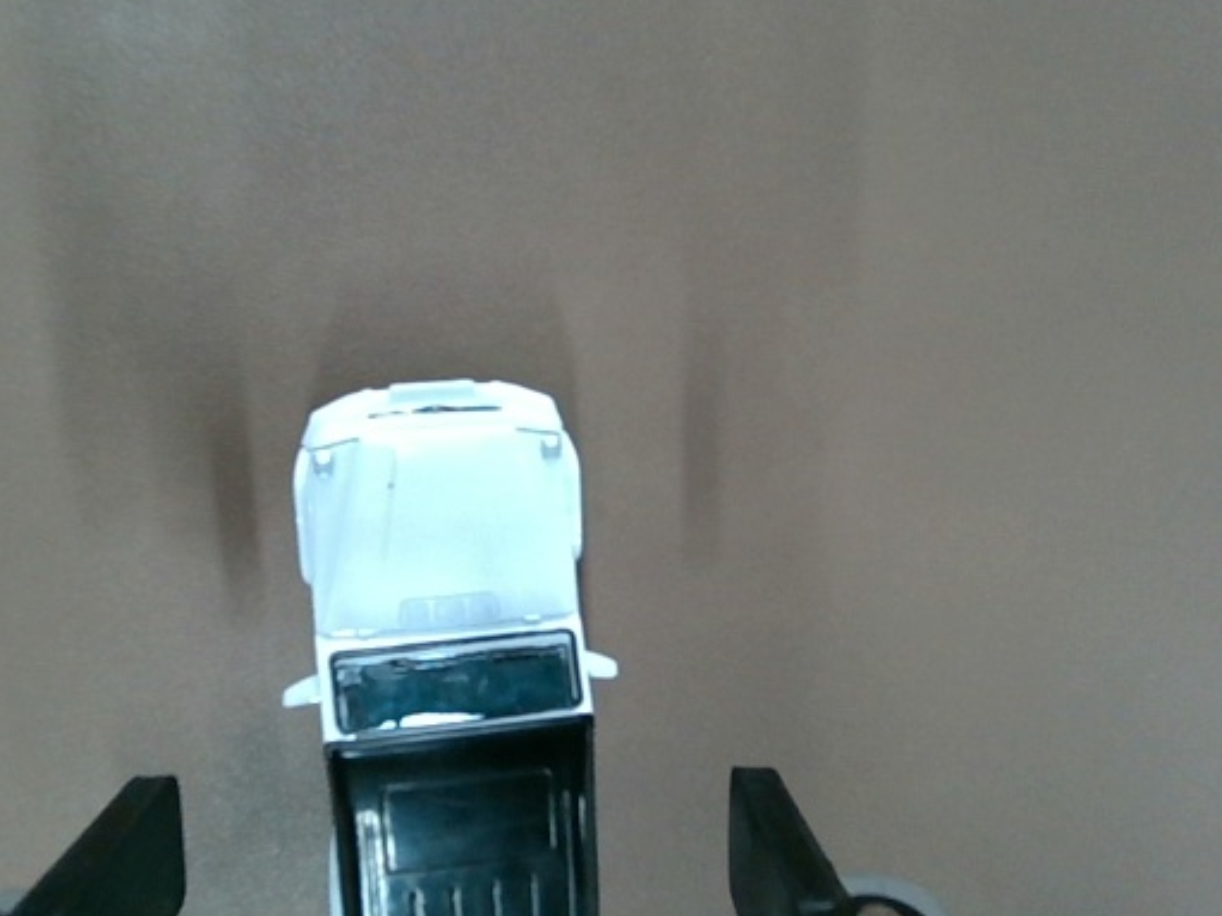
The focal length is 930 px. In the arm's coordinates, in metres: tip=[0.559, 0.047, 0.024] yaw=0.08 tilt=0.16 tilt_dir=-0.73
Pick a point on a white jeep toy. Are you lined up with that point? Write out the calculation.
White jeep toy: at (448, 644)
Where the gripper would land: (461, 791)
Gap right in the image ≈ -0.002 m
Gap up in the image ≈ 0.029 m
Image right, in the arm's axes = (cos(yaw), sin(yaw)) = (cos(0.08), sin(0.08)) = (0.997, 0.080)
Image up, in the arm's axes = (-sin(yaw), cos(yaw)) = (-0.080, 0.997)
Move = gap right × image right + gap up × image up = -0.002 × (0.997, 0.080) + 0.029 × (-0.080, 0.997) = (-0.004, 0.029) m
Goal = tip + move = (0.559, 0.047) + (-0.004, 0.029) = (0.555, 0.076) m
Distance to move = √((-0.004)² + 0.029²) = 0.029 m
Lined up (within 0.02 m)? 0.029 ≥ 0.02, so no
